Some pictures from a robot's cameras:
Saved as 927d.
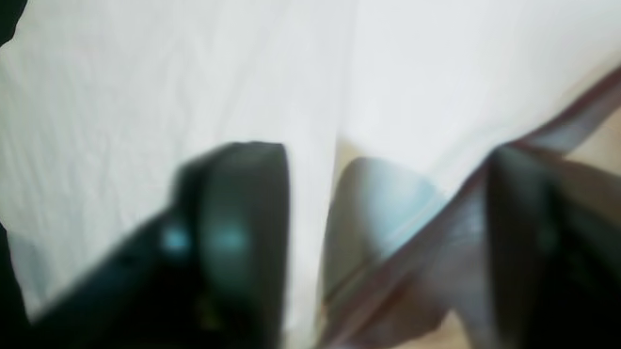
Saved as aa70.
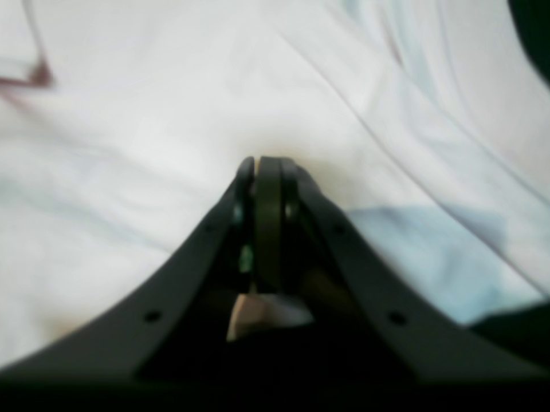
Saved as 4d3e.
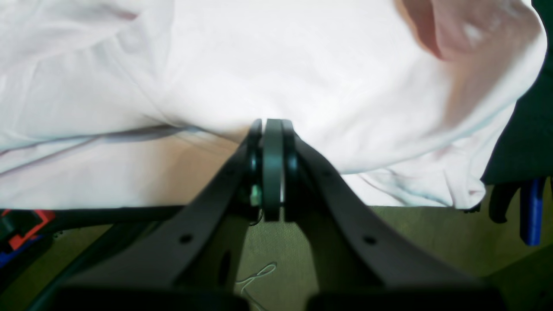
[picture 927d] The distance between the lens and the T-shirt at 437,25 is 6 inches.
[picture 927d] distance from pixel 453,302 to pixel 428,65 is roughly 3 inches
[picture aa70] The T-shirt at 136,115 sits 5 inches from the camera.
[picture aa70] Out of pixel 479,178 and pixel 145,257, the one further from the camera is pixel 145,257.
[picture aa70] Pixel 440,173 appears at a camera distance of 5 inches.
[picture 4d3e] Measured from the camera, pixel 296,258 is 42 inches away.
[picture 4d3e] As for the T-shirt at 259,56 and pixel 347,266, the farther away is the T-shirt at 259,56.
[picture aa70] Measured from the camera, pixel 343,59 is 5 inches away.
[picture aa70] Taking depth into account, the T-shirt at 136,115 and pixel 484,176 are 5 inches apart.
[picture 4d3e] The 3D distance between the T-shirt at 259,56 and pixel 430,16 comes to 4 inches.
